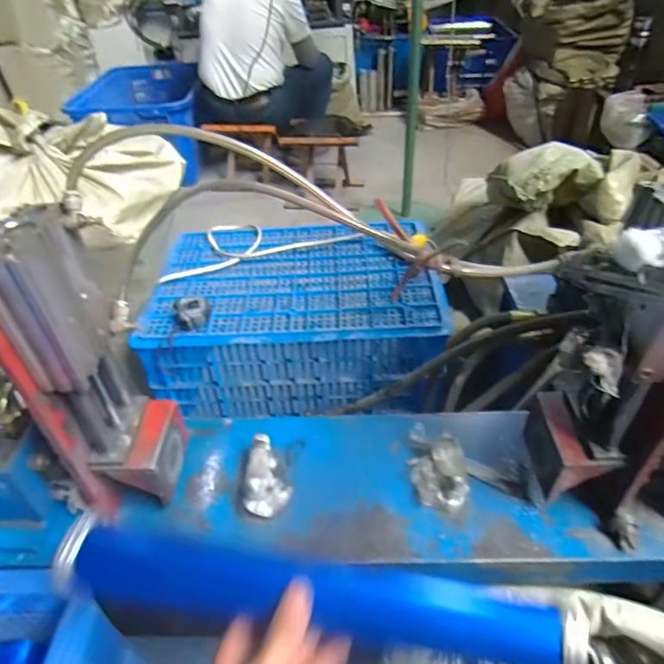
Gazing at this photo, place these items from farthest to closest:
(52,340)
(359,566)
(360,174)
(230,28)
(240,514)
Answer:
(360,174) → (230,28) → (240,514) → (359,566) → (52,340)

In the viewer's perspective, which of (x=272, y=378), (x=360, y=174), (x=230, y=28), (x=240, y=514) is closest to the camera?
(x=240, y=514)

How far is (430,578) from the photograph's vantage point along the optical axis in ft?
1.668

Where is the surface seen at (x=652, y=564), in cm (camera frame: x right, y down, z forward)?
(32.6, 23.7, 50.8)

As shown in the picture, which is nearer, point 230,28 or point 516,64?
point 230,28

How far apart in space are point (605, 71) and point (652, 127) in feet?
2.559

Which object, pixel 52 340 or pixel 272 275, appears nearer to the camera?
pixel 52 340

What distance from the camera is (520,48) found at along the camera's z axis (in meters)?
2.448

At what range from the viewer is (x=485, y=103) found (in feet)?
8.478

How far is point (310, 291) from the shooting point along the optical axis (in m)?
1.062

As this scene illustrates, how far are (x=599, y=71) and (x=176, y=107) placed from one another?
1.824 metres

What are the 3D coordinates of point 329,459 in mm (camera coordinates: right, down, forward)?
(-3, 156, 612)

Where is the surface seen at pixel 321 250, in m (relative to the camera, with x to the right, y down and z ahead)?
(-0.025, -0.191, 1.171)

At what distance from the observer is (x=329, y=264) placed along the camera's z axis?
1123 millimetres

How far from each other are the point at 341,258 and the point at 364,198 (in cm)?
108.8

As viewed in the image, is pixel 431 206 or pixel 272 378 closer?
pixel 272 378

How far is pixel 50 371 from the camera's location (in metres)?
0.412

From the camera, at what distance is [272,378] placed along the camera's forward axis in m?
1.033

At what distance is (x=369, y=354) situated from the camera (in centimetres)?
99.8

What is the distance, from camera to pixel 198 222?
6.006ft

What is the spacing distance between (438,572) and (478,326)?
448 millimetres

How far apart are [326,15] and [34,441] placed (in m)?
2.644

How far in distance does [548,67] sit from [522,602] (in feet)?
7.800
